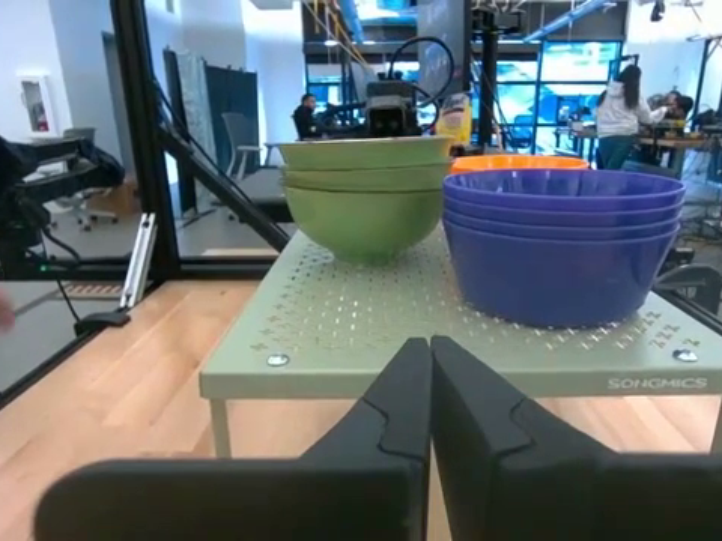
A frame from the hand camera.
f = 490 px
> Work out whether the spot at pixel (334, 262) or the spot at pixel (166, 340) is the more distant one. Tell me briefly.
The spot at pixel (166, 340) is more distant.
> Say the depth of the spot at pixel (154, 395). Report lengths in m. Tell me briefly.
Approximately 0.463 meters.
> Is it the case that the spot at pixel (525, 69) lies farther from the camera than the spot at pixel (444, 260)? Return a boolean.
True
